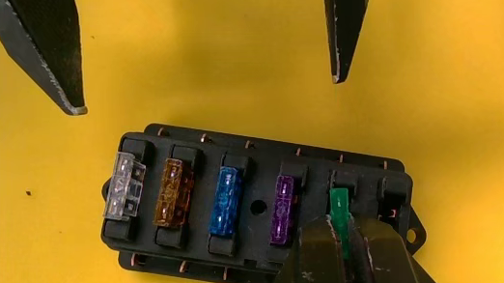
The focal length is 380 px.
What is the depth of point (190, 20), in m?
0.153
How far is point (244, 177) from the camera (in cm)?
12.2
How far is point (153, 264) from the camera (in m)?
0.128
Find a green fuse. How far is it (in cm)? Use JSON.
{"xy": [339, 195], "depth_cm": 10.9}
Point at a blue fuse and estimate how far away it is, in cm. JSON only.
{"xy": [227, 197], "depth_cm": 11.7}
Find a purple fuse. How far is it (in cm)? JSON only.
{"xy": [285, 200], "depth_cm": 11.7}
